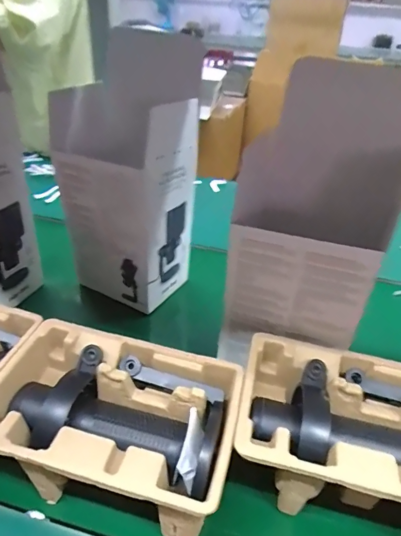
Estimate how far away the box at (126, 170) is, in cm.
56.4
